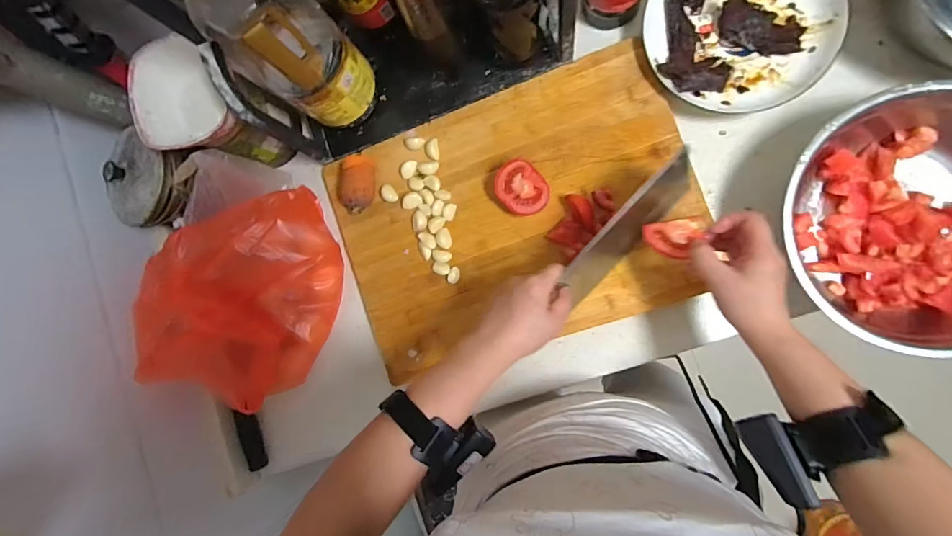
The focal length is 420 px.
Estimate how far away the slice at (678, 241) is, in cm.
42.3
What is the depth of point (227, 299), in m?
0.46
